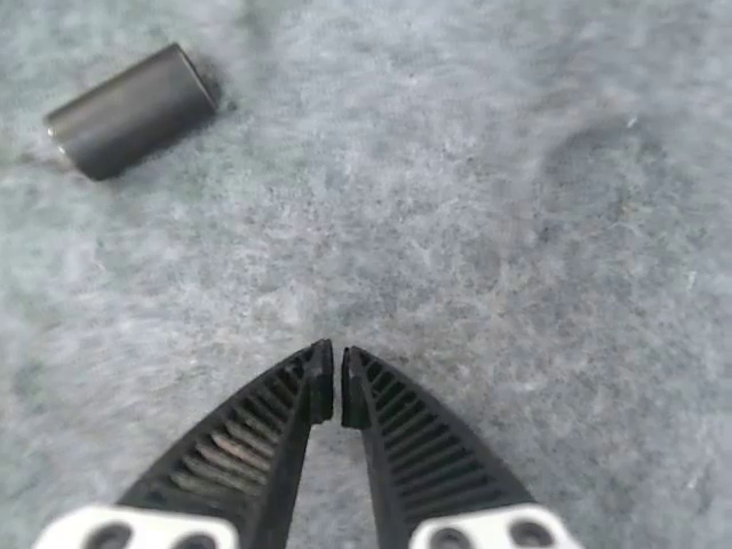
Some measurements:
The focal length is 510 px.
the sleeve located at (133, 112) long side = 1.4 in
